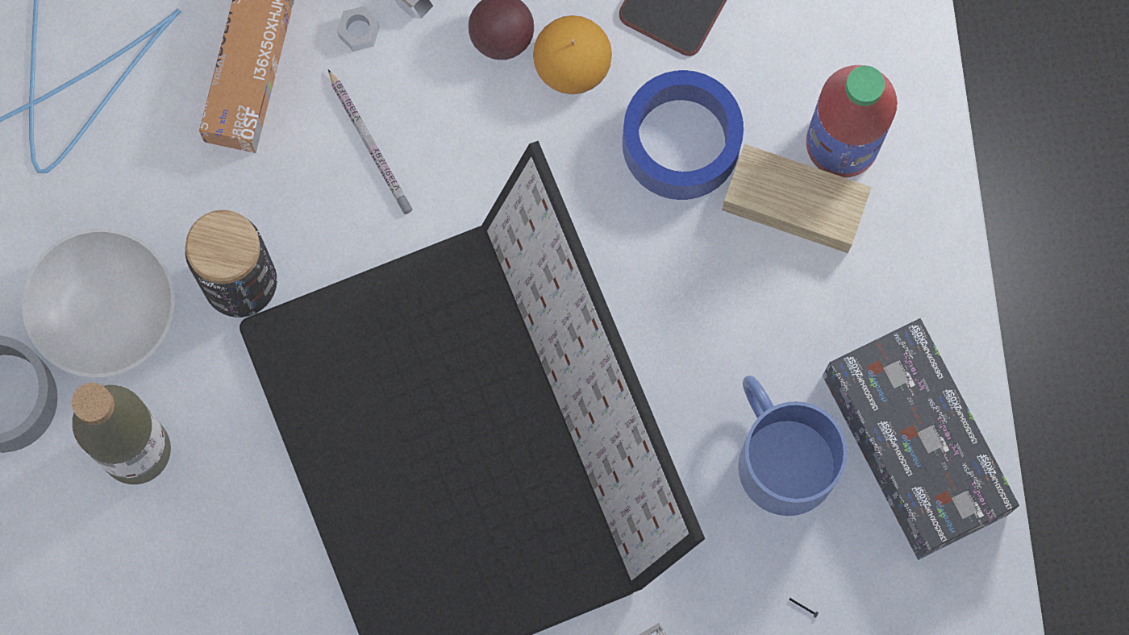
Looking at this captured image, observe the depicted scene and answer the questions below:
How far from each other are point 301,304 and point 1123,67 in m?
1.159

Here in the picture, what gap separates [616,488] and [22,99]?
2.038ft

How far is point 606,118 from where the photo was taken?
240.9 cm

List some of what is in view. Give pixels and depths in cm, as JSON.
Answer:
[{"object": "bottle", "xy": [119, 433], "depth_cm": 218.0}]

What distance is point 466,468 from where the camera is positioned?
2.334 m

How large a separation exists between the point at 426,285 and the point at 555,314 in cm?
15.1

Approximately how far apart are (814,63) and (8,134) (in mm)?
696

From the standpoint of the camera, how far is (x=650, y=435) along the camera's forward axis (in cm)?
214.0

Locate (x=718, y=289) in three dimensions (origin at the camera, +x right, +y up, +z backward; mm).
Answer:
(130, 24, -2379)

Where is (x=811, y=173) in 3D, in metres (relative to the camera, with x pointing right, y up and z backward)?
(0.209, 0.122, -2.365)

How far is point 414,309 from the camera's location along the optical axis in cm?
236.1

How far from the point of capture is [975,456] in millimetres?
2288

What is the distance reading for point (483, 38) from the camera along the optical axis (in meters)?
2.374

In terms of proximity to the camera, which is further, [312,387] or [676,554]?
[312,387]

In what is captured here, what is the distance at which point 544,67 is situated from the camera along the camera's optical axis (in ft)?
7.767

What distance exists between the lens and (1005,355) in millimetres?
3044

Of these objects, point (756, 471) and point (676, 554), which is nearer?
point (676, 554)
